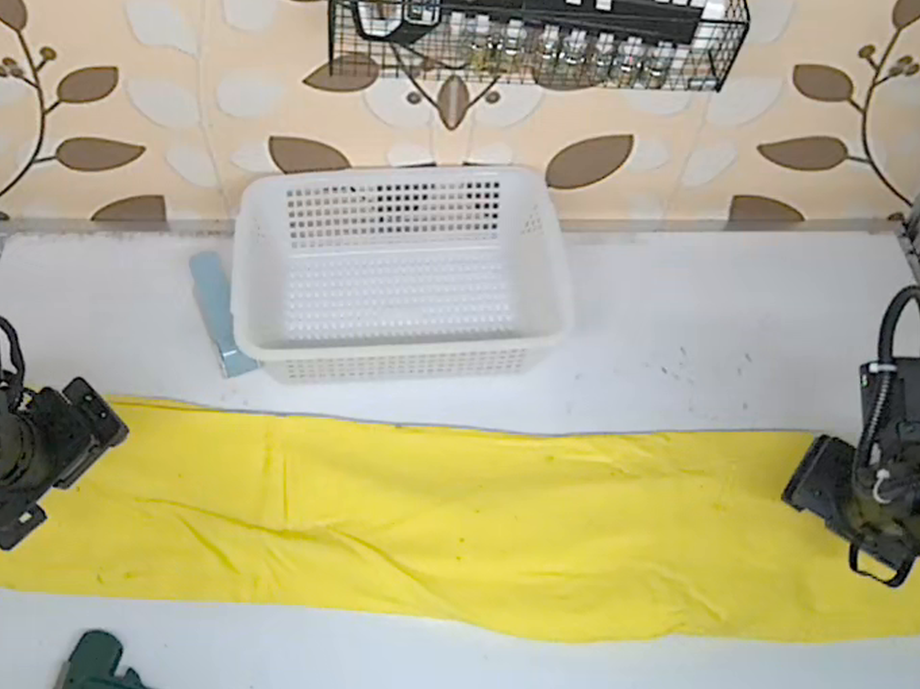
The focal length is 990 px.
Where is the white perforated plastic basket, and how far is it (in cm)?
(335, 273), 119.0 cm
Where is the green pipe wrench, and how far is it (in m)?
(96, 670), 0.867 m
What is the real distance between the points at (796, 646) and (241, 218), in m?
0.704
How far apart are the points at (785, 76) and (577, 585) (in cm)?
61.1
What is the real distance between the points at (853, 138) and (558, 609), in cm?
67.9
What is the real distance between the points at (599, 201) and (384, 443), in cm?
43.6
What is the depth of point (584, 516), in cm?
95.6
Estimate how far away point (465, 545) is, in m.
0.937
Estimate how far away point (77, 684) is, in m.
0.863
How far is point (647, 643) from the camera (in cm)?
89.8
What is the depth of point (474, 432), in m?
1.030
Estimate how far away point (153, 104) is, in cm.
113.2
